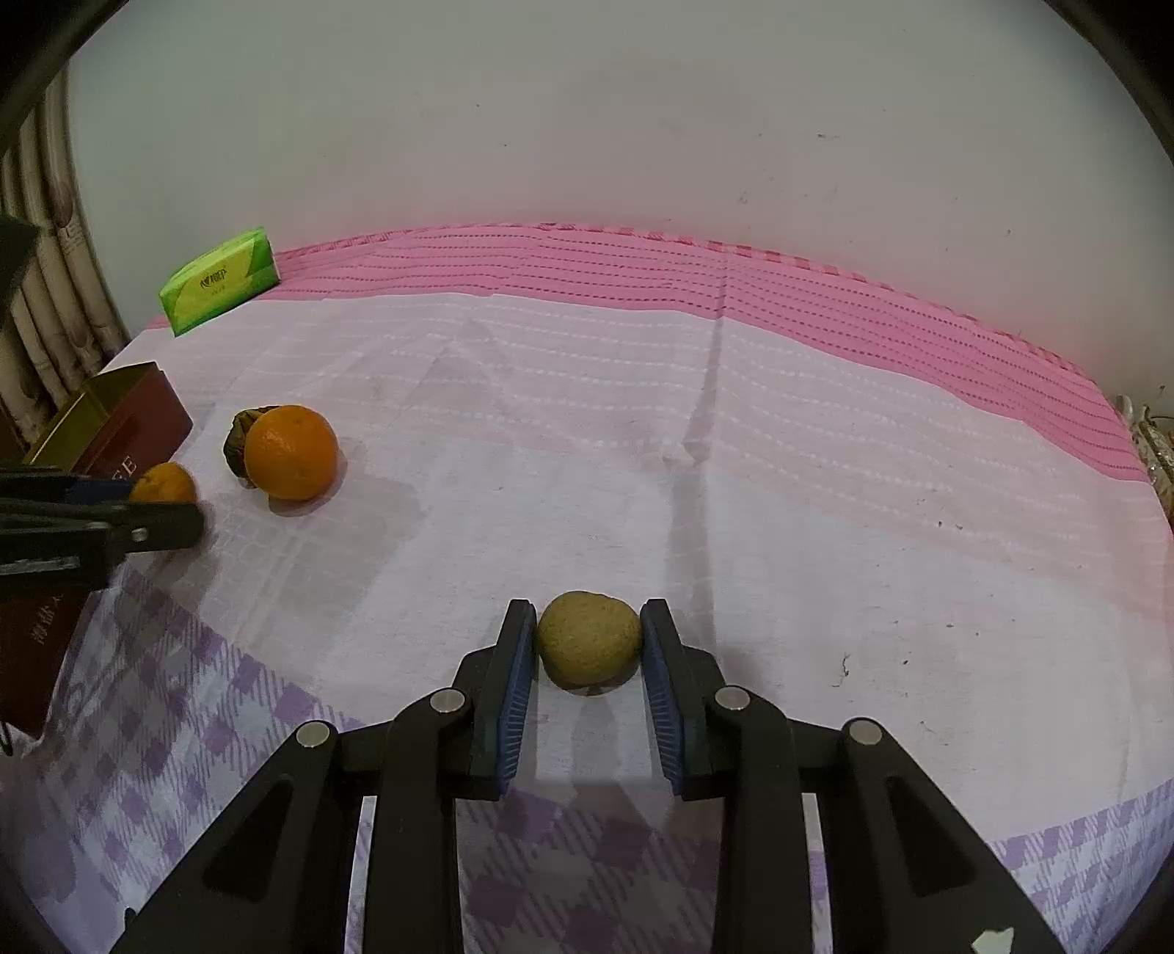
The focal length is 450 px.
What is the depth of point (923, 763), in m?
0.089
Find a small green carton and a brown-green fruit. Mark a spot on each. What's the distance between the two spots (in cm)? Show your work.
Small green carton: at (238, 269), depth ≈ 30.8 cm
Brown-green fruit: at (588, 634), depth ≈ 10.5 cm
Gap in the image plane ≈ 43.2 cm
Depth gap = 30.8 - 10.5 = 20.3 cm
Total distance = sqrt(gap in the image plane^2 + depth gap^2) = sqrt(43.2^2 + 20.3^2) = 47.7 cm
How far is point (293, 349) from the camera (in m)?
0.244
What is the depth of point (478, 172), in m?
0.333
